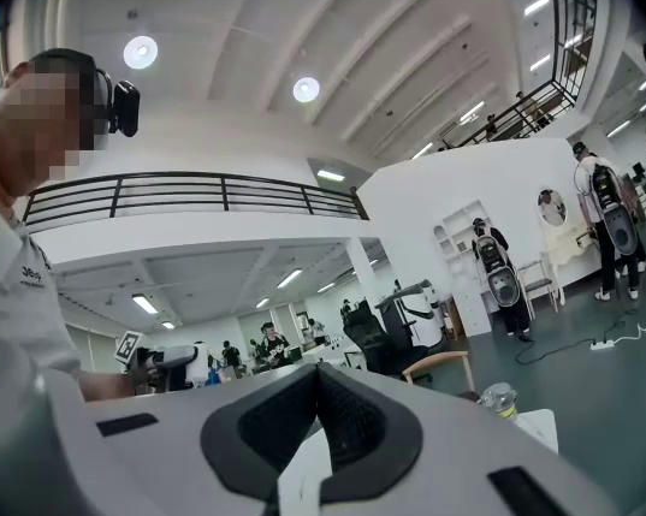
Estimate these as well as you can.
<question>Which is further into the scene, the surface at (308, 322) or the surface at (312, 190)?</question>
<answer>the surface at (308, 322)</answer>
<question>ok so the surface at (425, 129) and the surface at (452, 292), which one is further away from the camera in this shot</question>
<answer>the surface at (425, 129)</answer>
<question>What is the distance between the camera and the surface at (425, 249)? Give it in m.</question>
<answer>~3.15 meters</answer>
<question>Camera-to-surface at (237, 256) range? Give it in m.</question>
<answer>~2.94 meters</answer>
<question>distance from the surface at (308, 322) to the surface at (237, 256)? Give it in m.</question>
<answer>~4.40 meters</answer>
